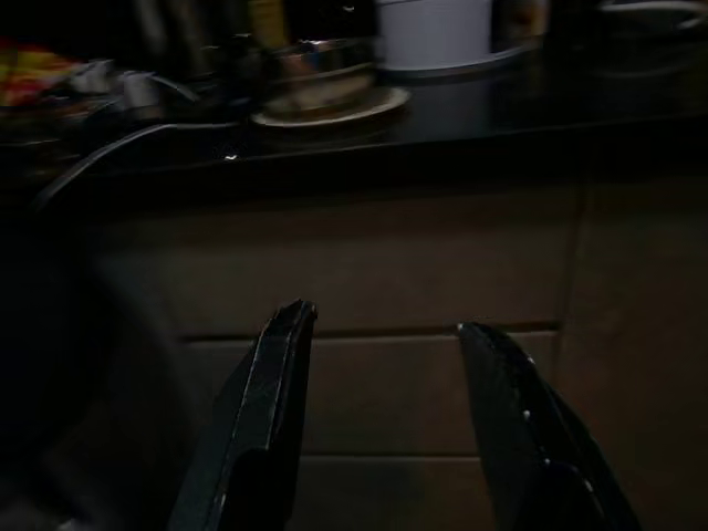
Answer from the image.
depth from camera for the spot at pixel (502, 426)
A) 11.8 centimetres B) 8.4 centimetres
B
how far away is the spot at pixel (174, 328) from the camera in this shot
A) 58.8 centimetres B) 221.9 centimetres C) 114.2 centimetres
A
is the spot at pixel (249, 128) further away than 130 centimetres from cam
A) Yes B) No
B
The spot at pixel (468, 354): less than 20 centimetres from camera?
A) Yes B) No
A
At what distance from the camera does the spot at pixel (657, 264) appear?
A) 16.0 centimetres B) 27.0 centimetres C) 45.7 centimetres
C
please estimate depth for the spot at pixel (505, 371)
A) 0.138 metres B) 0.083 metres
B
